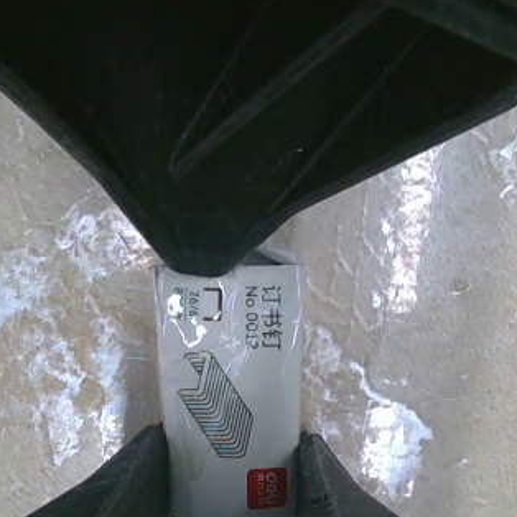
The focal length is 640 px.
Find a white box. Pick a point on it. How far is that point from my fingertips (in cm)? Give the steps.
Where the fingertips would meet: at (233, 447), depth ~ 14.8 cm
White box: at (231, 328), depth ~ 13.0 cm
Forward = object depth - fingertip depth = 13.0 - 14.8 = -1.8 cm
Right of the fingertips ~ 0.1 cm
Down from the fingertips ~ -2.7 cm
Distance = sqrt(forward**2 + right**2 + down**2) = sqrt((-1.8)**2 + 0.1**2 + (-2.7)**2) = 3.2 cm
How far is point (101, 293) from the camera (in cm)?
14.6
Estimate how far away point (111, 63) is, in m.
0.08
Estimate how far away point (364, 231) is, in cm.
14.7
